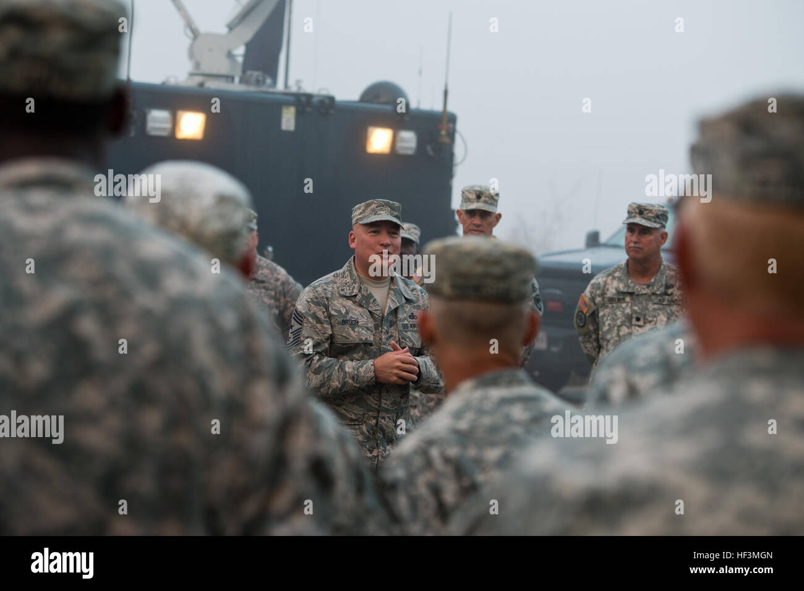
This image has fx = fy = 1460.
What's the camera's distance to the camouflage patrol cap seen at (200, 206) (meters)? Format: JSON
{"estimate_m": 2.83}

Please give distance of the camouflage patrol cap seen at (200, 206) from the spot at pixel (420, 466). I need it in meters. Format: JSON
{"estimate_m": 0.66}

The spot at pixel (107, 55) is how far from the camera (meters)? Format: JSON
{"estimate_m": 2.26}

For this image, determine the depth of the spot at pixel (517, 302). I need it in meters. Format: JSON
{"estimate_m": 2.86}

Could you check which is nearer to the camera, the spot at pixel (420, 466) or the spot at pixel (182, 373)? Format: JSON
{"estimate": "spot at pixel (182, 373)"}

